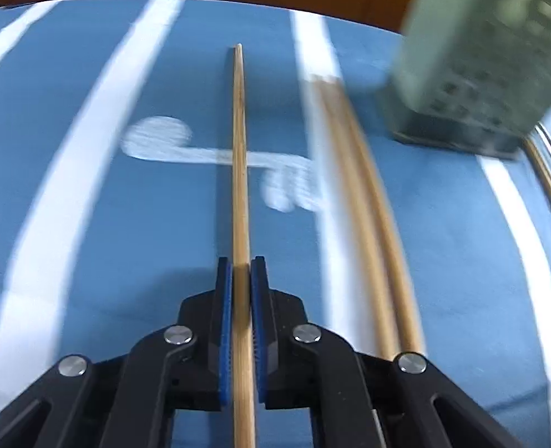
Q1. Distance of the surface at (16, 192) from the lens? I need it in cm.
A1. The camera is 13.0 centimeters from the surface at (16, 192).

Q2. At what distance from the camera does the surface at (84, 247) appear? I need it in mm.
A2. The depth is 126 millimeters.

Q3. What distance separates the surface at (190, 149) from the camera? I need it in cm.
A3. 16.6 centimeters, roughly.

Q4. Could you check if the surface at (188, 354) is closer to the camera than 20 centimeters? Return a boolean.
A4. true

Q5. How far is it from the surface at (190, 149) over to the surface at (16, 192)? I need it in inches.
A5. Somewhere around 3.6 inches.

